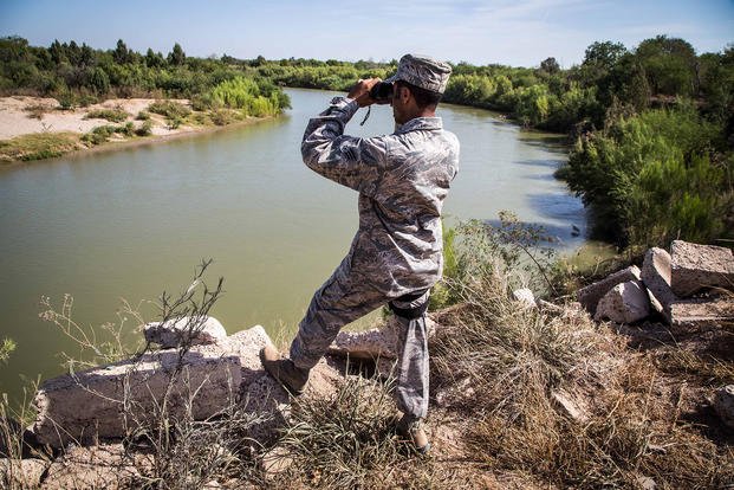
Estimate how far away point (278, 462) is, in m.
1.590
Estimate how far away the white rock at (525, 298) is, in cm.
271.5
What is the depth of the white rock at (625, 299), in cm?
277.9
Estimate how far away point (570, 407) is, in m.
1.922
